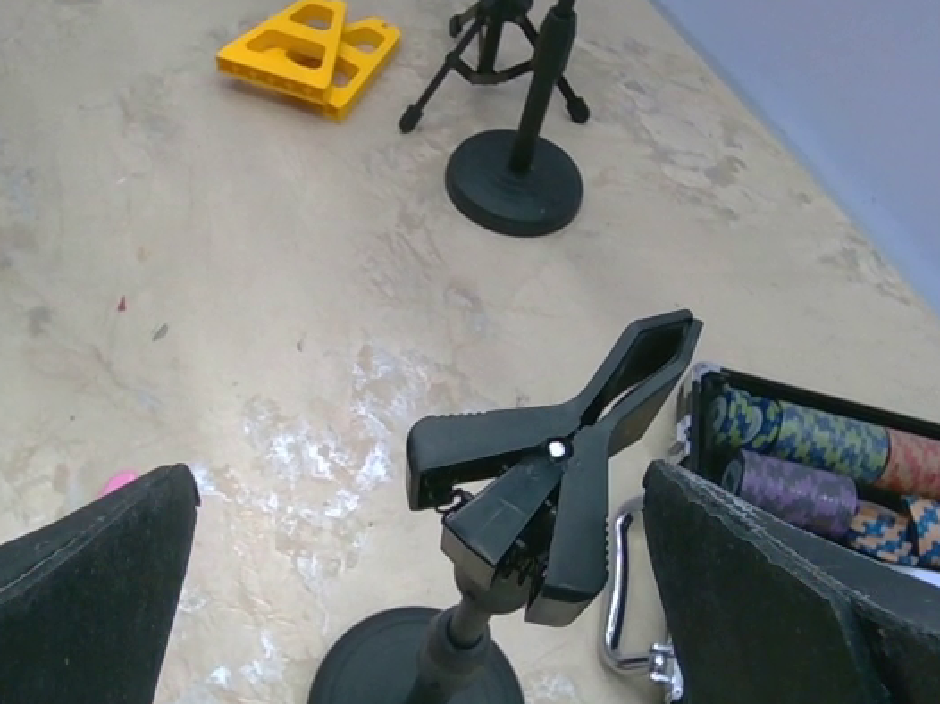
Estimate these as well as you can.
Check whether the black clamp at (528, 536) lies right of the TCP.
Yes.
